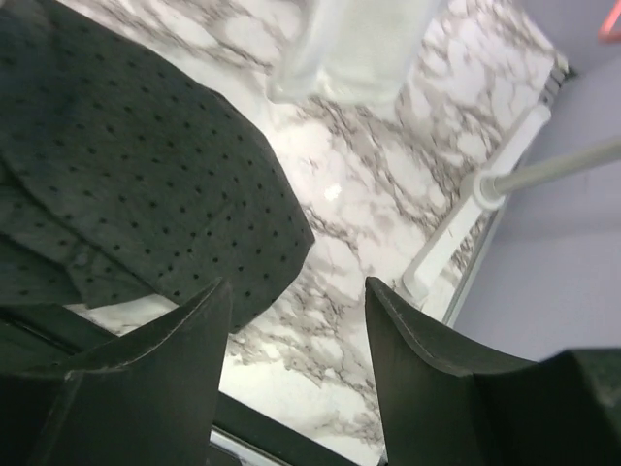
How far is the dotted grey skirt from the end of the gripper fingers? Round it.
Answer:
8 inches
